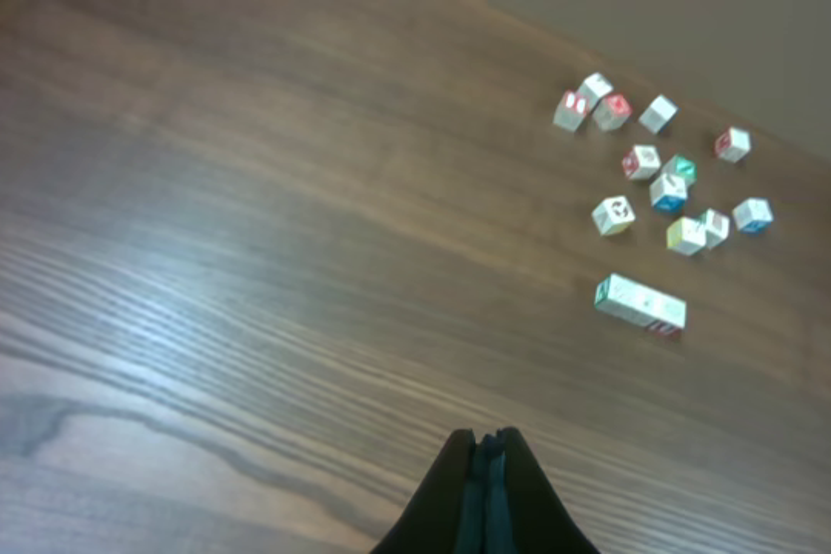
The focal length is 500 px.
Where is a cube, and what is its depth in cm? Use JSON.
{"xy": [653, 310], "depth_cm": 50.5}
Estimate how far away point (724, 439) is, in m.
0.50
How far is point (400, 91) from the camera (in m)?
0.56
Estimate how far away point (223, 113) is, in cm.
48.8
